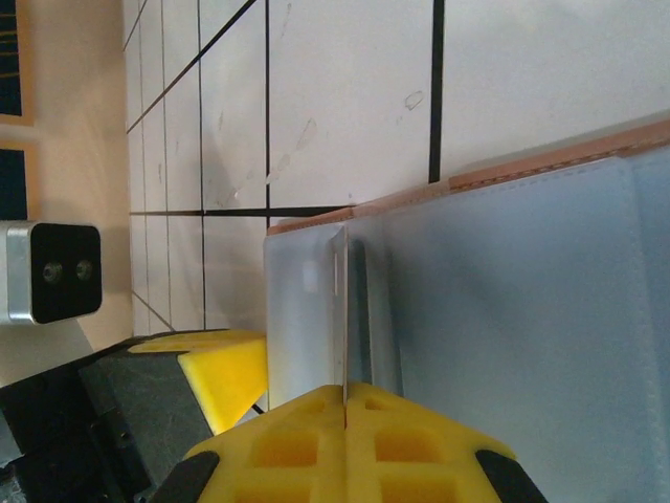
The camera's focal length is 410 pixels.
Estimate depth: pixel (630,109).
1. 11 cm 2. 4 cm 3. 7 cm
3
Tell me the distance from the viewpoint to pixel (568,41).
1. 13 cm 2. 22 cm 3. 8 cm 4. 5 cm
3
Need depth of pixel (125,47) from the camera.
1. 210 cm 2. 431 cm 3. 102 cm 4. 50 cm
4
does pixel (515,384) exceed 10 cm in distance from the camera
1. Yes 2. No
2
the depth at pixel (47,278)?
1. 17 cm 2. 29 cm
1
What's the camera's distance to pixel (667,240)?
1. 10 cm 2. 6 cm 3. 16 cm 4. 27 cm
2
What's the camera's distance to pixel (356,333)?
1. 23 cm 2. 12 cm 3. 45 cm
2
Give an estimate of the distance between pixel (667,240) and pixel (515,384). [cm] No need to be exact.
4 cm
